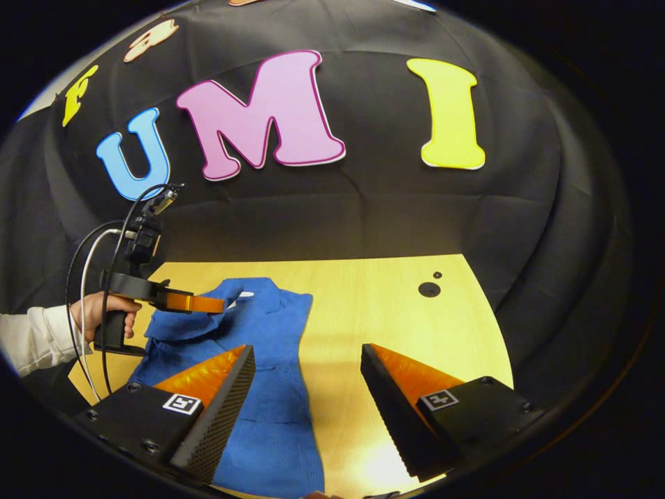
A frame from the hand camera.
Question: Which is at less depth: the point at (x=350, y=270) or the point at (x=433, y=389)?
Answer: point at (x=433, y=389)

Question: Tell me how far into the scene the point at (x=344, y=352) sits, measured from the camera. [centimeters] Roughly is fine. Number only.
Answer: 37

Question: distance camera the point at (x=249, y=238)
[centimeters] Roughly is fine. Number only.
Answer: 61

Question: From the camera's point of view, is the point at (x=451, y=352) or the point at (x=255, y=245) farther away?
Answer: point at (x=255, y=245)

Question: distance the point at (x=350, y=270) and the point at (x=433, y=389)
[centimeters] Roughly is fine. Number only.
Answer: 52

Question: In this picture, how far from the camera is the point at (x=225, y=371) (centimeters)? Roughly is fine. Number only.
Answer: 9

